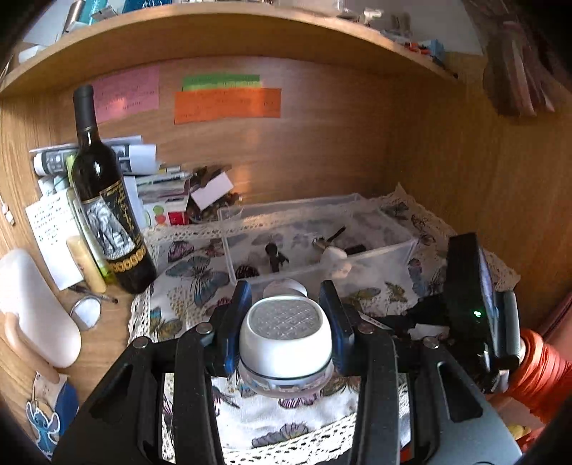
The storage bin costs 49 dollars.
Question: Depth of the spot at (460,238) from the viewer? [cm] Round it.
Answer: 14

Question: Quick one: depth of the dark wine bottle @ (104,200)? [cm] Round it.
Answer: 18

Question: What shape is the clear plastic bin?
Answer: Rectangular, like a box

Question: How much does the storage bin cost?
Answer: 49 dollars

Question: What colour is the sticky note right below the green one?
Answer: Orange

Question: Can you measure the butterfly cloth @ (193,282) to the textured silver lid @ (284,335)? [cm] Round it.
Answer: 24

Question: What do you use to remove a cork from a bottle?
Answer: A corkscrew

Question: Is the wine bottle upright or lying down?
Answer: The wine bottle is standing upright.

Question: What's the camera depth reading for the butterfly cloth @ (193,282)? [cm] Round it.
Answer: 28

